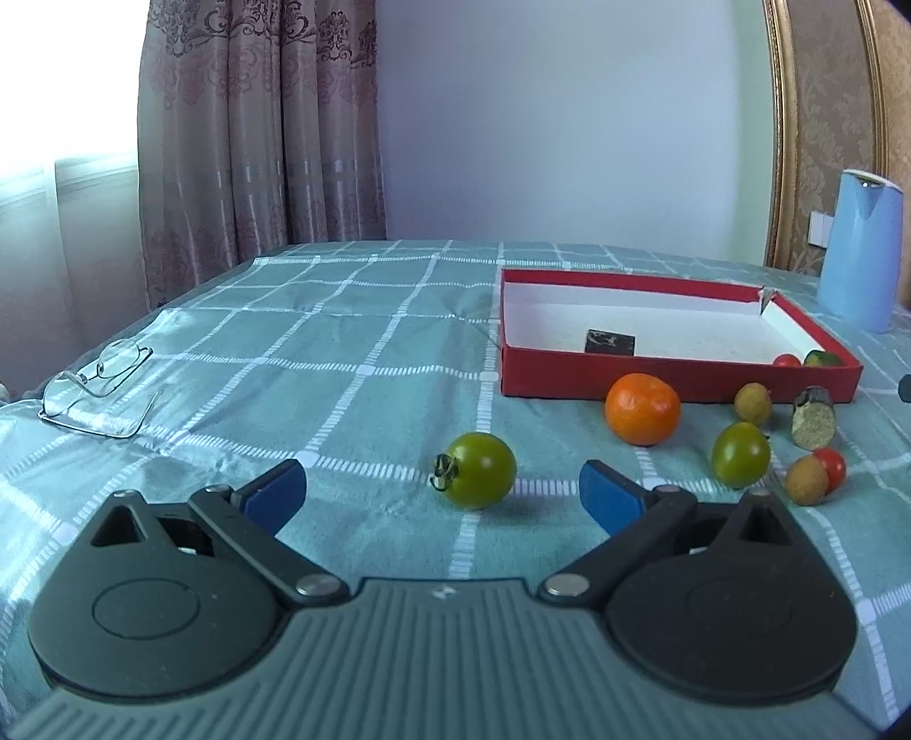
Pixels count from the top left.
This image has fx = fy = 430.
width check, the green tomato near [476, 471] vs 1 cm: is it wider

yep

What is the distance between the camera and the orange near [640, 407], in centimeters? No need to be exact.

The orange near [640, 407] sits about 21 cm away.

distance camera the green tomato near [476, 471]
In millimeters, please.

Somewhere near 171 mm.

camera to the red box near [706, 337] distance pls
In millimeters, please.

Roughly 339 mm from the viewpoint.

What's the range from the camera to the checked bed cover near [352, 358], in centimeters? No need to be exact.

Roughly 32 cm from the viewpoint.

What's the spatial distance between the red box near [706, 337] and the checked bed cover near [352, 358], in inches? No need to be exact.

Best guess: 12 in.

